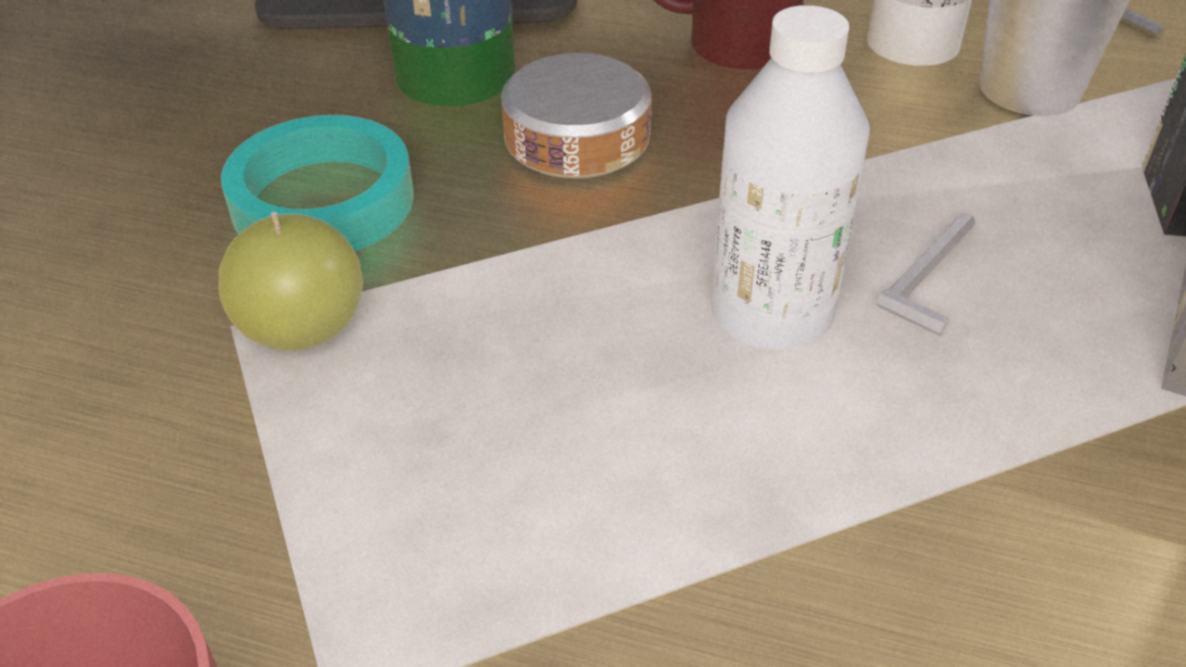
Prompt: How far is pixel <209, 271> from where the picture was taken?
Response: The camera's distance to pixel <209, 271> comes out to 22.8 inches.

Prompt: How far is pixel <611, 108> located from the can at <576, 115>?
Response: The 3D distance between pixel <611, 108> and the can at <576, 115> comes to 0.8 inches.

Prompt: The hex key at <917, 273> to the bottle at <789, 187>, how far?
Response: The bottle at <789, 187> lies at a distance from the hex key at <917, 273> of about 4.8 inches.

